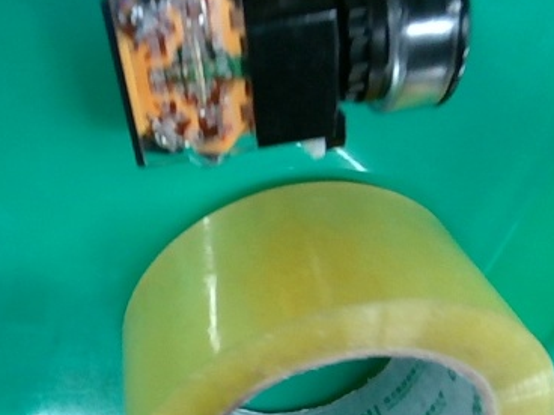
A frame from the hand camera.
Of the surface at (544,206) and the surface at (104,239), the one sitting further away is the surface at (544,206).
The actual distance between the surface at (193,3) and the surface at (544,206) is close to 123 mm.
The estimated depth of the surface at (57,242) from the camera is 148 mm.
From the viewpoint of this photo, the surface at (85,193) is 143 mm away.
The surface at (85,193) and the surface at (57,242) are 17 mm apart.
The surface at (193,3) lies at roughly 107 mm from the camera.
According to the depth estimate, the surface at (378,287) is 122 mm from the camera.
